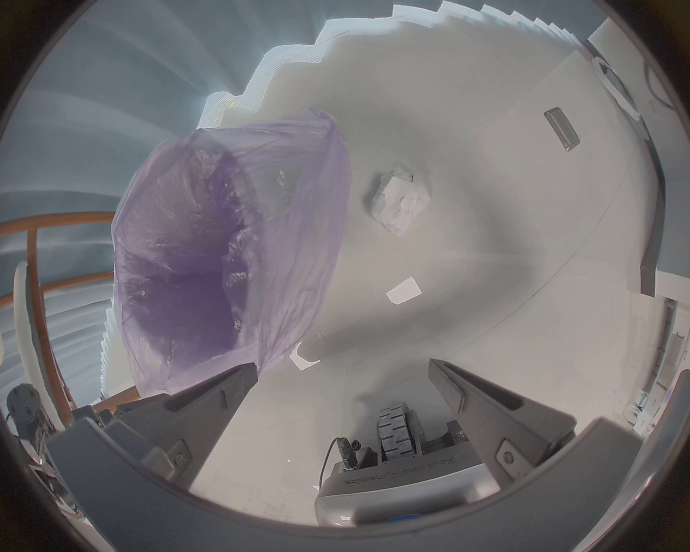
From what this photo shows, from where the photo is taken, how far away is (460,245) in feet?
1.02

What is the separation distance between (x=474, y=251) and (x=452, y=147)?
210mm

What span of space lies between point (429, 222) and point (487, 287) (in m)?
0.17

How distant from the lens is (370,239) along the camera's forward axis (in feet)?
1.09

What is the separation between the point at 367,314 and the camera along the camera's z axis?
352mm

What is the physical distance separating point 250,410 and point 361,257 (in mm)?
540

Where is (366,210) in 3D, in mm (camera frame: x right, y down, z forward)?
(41, -121, 327)

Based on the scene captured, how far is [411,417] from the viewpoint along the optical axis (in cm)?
31.8

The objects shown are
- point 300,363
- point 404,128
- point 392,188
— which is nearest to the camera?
point 392,188

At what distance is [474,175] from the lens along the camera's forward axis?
28.8cm

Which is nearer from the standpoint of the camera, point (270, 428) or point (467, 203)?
point (467, 203)

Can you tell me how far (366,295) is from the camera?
34.7 centimetres

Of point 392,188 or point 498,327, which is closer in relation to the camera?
point 392,188

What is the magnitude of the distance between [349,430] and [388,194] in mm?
536

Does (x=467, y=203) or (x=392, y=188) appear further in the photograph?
(x=467, y=203)

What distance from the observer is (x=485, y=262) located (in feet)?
1.01

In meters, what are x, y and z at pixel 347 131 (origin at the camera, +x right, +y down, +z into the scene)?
(0.008, -0.286, 0.310)

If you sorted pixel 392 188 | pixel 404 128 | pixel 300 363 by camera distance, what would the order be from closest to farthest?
pixel 392 188 < pixel 404 128 < pixel 300 363

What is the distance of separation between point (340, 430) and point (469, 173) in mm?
663

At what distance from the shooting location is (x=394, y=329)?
1.141 ft

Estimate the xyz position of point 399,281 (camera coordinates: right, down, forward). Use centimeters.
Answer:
(10.2, 0.8, 33.5)

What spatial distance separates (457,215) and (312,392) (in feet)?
1.60

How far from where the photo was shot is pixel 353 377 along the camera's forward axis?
37.3 centimetres
